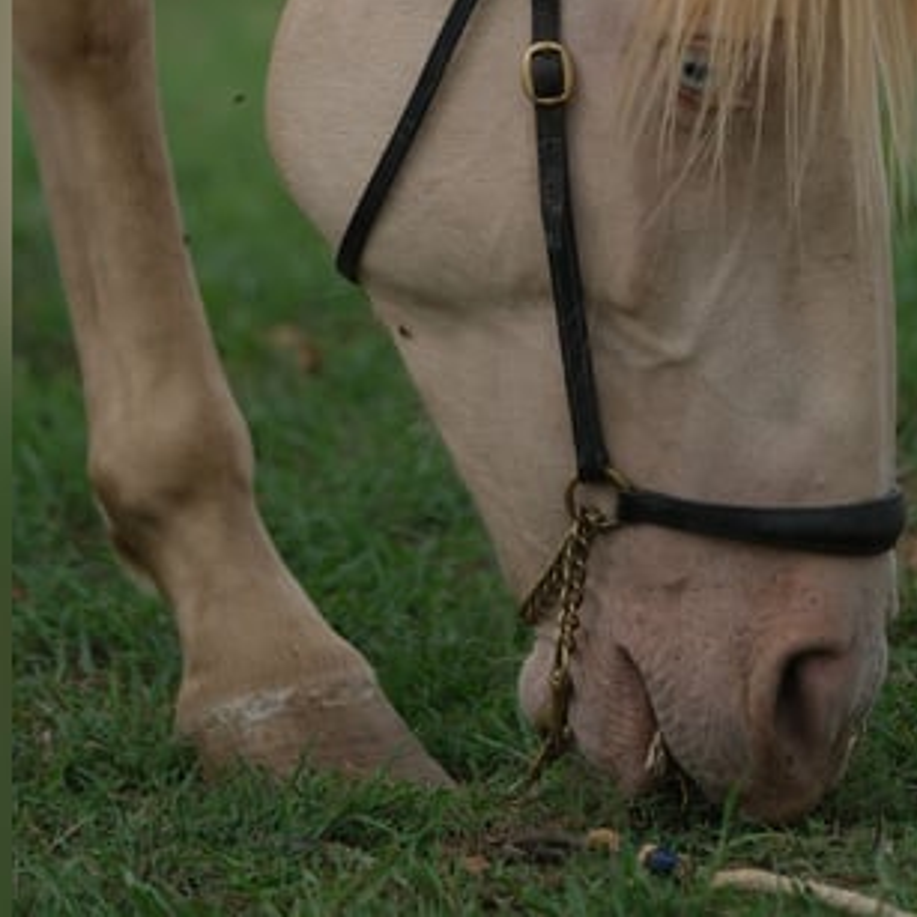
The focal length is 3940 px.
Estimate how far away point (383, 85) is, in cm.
176.4
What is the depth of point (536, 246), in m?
1.716
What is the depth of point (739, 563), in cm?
168.3
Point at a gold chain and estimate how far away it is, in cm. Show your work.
Position in the image: (569, 628)
Opposite edges: (533, 784), (580, 503)
Size in the image = sqrt((580 - 533)**2 + (784 - 503)**2) = 285 px
Physical size ~ 12.5 cm
Depth = focal length * physical size / size in the image = 3940 * 12.5 / 285 = 172.8 cm
